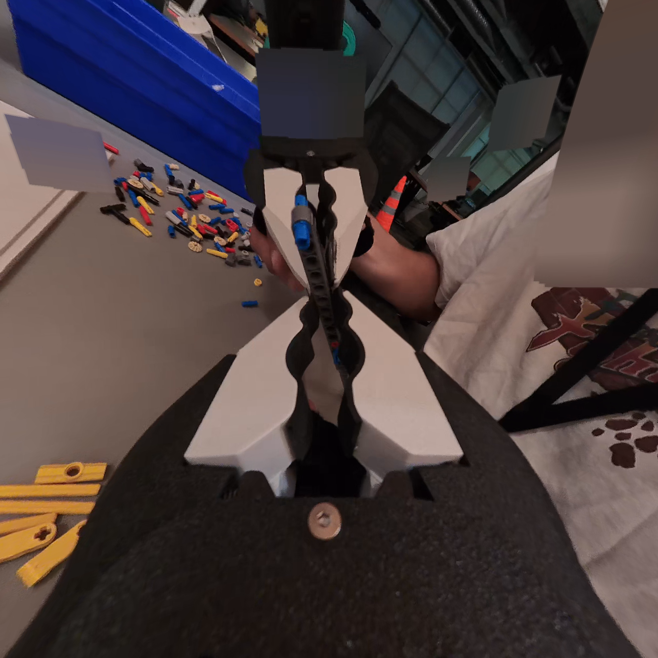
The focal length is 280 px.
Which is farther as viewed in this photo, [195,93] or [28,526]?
[195,93]

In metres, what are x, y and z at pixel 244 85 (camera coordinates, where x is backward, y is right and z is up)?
(-0.468, -0.143, 0.413)

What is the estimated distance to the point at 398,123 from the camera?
117.9 cm

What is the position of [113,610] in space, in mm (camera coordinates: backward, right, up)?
(-40, -31, -41)

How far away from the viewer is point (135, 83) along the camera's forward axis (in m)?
0.31

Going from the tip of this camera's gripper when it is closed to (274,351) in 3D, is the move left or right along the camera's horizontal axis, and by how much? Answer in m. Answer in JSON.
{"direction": "left", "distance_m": 0.019}

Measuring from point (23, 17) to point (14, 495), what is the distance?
43.8 cm

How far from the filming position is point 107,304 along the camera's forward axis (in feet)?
0.64

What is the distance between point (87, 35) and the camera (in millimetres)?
281

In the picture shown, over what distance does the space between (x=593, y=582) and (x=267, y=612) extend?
0.853ft

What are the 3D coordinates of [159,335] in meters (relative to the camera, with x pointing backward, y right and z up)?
(-0.204, -0.125, -0.005)

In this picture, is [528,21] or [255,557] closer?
[255,557]

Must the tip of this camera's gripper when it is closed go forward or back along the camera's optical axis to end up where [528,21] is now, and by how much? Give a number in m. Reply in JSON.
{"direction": "forward", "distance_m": 3.432}

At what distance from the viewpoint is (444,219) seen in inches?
136.47

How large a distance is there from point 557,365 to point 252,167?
292mm

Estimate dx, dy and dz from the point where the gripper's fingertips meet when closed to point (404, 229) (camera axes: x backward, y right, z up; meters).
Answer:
(-4.277, 1.218, 1.583)

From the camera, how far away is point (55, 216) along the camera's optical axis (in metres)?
0.21

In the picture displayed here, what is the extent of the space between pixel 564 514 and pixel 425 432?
0.735 feet

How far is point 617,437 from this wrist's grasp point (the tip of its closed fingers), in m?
0.22

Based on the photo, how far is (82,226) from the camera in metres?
0.22

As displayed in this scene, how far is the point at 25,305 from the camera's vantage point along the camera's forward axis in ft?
0.55

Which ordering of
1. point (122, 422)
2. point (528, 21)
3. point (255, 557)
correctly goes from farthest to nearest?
point (528, 21) → point (122, 422) → point (255, 557)

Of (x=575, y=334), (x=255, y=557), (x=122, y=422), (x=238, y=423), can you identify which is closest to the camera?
(x=255, y=557)

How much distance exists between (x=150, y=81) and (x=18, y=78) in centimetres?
13.1

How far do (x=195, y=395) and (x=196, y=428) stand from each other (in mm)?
12

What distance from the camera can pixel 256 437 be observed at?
0.07 m

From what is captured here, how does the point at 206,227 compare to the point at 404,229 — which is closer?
the point at 206,227
